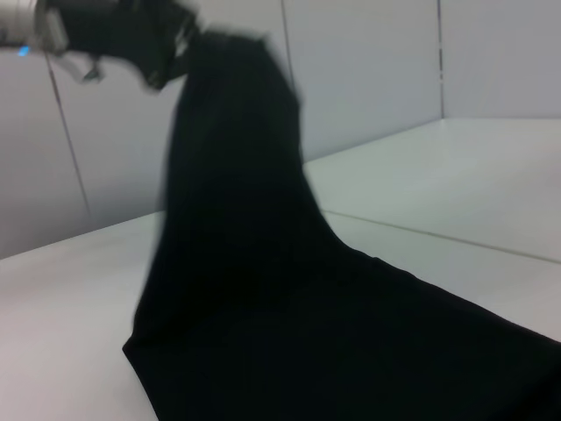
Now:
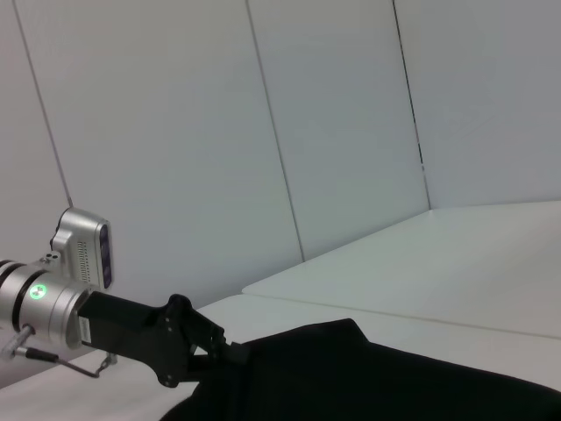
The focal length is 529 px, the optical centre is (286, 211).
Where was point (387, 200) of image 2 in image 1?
[398, 104]
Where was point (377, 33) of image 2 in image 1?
out of view
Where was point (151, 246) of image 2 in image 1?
[140, 132]
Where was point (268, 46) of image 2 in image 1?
out of view
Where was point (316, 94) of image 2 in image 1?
out of view
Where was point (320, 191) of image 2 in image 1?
[327, 89]
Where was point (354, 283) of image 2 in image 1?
[352, 190]
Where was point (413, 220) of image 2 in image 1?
[422, 128]
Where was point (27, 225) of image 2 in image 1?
[6, 98]
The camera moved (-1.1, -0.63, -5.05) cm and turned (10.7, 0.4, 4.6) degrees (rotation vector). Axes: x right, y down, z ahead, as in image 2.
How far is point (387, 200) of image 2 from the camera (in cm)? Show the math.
In image 1: (398, 104)
Lens distortion: small
With the camera's turn undone = (398, 104) rotated by (-10.7, -0.4, -4.6) degrees = (387, 196)
Shift in y = 196 - 200 = -4 px, too small to triangulate
Depth by eye ≈ 121.0 cm
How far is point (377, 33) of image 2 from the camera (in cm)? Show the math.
In image 1: out of view, so can't triangulate
Depth by eye ≈ 118.6 cm
